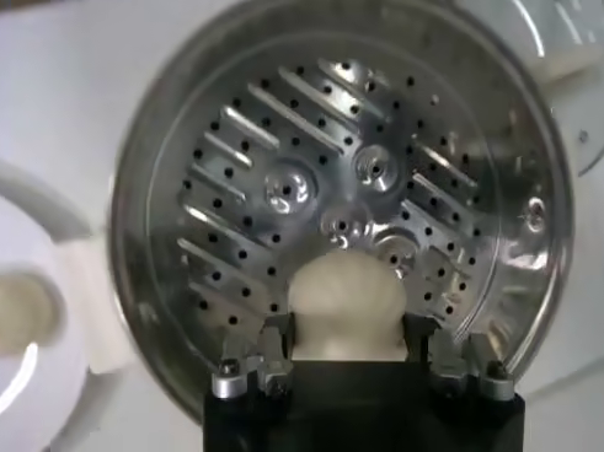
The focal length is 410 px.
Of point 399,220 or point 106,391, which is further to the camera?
point 106,391

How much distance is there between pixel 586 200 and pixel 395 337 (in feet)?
1.514

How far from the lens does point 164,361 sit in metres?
0.241

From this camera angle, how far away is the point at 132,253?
0.781ft

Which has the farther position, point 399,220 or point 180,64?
point 399,220

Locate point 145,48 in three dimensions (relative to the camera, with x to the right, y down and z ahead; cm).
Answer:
(-15.5, -17.8, 42.0)

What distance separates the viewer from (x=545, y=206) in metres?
0.280

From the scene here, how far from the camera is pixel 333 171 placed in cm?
30.3

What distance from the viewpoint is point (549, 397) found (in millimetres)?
527

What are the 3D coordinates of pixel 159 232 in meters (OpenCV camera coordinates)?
(-0.091, 0.004, 0.269)

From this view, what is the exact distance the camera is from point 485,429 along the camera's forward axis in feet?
0.434

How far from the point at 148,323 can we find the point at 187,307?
3.7 cm

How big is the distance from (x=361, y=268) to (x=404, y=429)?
11.4cm

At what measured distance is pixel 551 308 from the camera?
0.269 meters

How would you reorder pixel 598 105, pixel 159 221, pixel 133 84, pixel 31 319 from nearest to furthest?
pixel 159 221 < pixel 31 319 < pixel 133 84 < pixel 598 105

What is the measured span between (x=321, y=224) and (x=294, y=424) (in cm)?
18.1

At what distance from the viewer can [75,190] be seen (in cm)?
41.7
